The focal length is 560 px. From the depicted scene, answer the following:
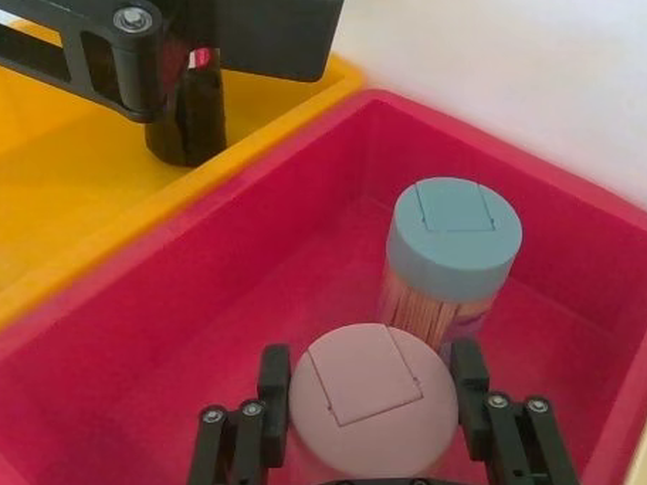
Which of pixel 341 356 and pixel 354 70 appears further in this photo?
pixel 354 70

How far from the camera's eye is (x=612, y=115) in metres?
0.233

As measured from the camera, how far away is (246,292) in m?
0.274

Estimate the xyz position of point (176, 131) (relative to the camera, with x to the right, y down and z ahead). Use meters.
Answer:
(-0.080, -0.061, 0.308)

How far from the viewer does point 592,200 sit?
0.240 metres

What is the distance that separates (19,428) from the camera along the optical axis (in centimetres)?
19.4

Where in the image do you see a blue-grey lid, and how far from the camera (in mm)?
[454,243], 199 mm

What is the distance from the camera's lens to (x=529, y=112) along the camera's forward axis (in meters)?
0.259

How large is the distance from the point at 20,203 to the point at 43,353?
15.8 cm

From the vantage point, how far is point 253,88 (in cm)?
34.2

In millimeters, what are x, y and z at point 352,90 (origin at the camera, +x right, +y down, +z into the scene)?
(15, -79, 289)

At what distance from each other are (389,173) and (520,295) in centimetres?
9.4

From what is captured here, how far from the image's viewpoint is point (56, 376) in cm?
19.6

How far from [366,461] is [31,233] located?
23.5cm

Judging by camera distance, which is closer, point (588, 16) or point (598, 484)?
point (598, 484)

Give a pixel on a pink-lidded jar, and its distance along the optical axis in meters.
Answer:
(372, 403), 0.152 meters

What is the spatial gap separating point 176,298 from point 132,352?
0.089ft

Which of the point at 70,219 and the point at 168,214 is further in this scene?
the point at 70,219

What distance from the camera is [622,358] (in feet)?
0.703
